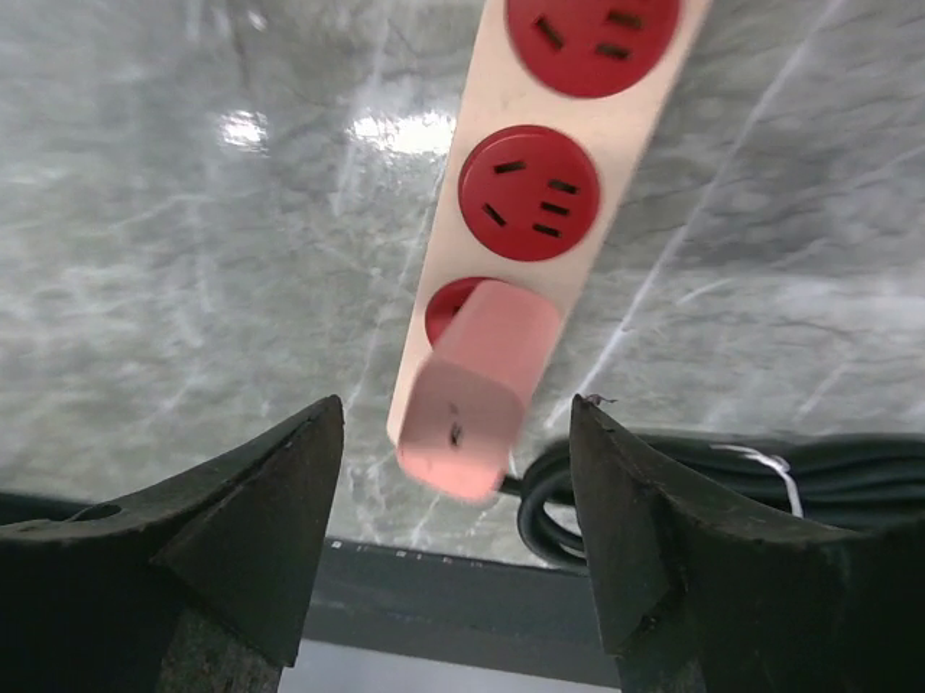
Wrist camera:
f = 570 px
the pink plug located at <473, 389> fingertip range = 2.1 centimeters
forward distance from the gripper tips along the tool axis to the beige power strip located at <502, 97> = 5.0 centimeters
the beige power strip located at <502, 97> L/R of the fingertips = Right
